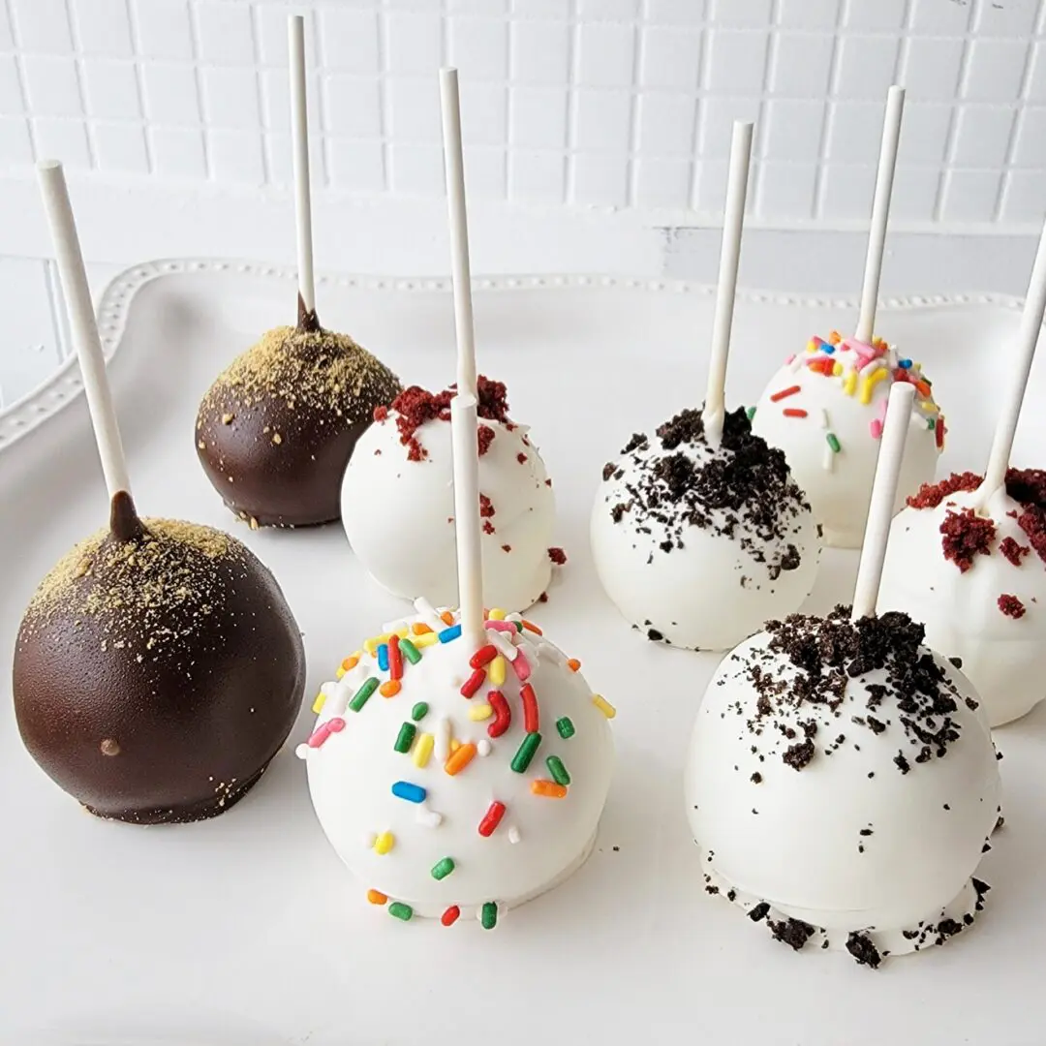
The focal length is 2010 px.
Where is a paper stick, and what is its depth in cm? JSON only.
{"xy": [83, 323], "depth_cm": 28.7}
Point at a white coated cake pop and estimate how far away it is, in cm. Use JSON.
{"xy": [842, 786], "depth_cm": 28.5}
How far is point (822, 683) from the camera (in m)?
0.292
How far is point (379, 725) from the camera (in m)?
0.294
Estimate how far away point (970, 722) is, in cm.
29.3
